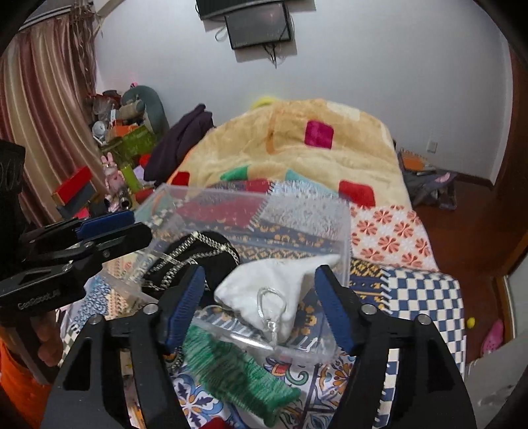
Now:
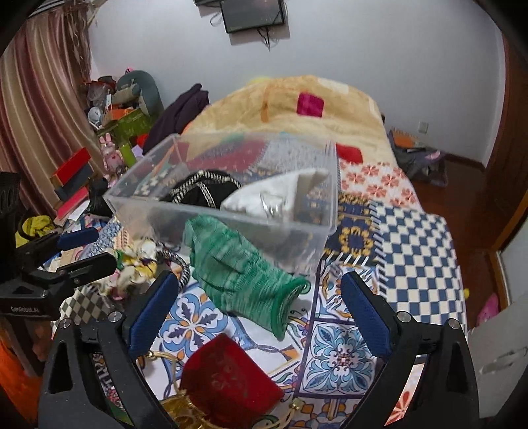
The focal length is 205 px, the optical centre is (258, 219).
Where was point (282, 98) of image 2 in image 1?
[289, 126]
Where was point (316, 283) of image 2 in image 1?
[313, 375]
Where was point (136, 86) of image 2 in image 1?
[140, 103]
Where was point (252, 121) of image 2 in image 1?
[256, 151]
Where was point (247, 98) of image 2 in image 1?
[251, 125]
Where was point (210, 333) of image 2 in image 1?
[206, 414]
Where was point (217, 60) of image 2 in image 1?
[223, 77]
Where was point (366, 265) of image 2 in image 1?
hidden
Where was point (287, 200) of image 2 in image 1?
[288, 307]
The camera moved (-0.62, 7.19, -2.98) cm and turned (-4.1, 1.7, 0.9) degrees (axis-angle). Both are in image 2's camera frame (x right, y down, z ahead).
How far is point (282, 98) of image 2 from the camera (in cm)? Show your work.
In image 1: (289, 126)
Lens distortion: too large to triangulate
Depth by eye ≈ 58.6 cm
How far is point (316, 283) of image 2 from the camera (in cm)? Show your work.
In image 1: (313, 375)
Lens distortion: too large to triangulate
Depth by eye ≈ 18.6 cm
